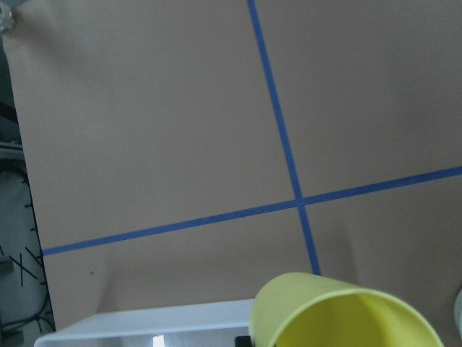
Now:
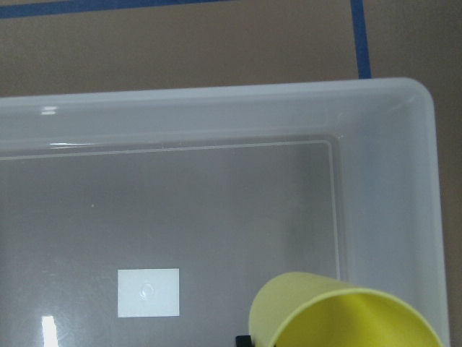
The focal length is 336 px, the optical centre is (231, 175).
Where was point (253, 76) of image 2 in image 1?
[244, 265]
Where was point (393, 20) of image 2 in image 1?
[326, 223]
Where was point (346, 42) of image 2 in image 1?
[297, 240]
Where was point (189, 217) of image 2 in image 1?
out of view
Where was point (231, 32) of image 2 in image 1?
[229, 240]
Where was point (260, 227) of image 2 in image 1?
out of view
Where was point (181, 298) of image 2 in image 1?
out of view
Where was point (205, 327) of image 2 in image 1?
out of view
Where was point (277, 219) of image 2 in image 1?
out of view
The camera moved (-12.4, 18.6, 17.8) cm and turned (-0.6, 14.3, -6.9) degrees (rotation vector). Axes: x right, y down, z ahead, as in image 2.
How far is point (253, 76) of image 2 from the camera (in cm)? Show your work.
Match in image 1: (244, 265)
Lens distortion: small
With the camera's turn undone = (244, 265) rotated by (0.6, -14.3, 6.9) degrees = (148, 259)
Disparity in y = 259 − 76 = 183 px
Pixels from centre = 259 − 175 = 84 px
Depth = (focal length × move down − pixels from centre × move ahead) ÷ disparity = (336 × 18.6 − 84 × 17.8) ÷ 183 = (6249.6 − 1495.2) ÷ 183 = 4754.4 ÷ 183 = 26.0 cm
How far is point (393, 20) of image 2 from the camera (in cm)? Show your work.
Match in image 1: (326, 223)
Lens distortion: small
With the camera's turn undone = (326, 223) rotated by (0.6, -14.3, 6.9) degrees = (234, 223)
Disparity in y = 223 − 20 = 203 px
Pixels from centre = 223 − 175 = 48 px
Depth = (focal length × move down − pixels from centre × move ahead) ÷ disparity = (336 × 18.6 − 48 × 17.8) ÷ 203 = (6249.6 − 854.4) ÷ 203 = 5395.2 ÷ 203 = 26.6 cm
